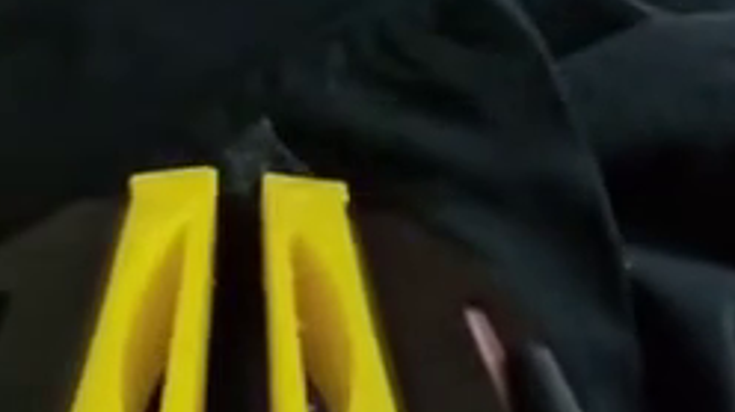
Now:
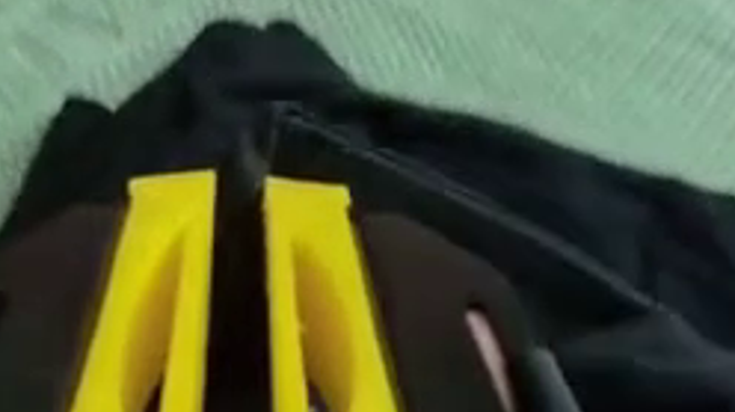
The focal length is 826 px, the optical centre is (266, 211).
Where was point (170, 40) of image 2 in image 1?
out of view
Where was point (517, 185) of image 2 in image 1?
out of view
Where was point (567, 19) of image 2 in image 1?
out of view
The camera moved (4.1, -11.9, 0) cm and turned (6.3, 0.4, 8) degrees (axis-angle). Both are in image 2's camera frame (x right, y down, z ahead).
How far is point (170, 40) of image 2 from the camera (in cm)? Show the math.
In image 1: out of view, so can't triangulate
Estimated depth ≈ 38.9 cm
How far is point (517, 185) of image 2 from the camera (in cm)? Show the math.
In image 1: out of view, so can't triangulate
Estimated depth ≈ 31.6 cm
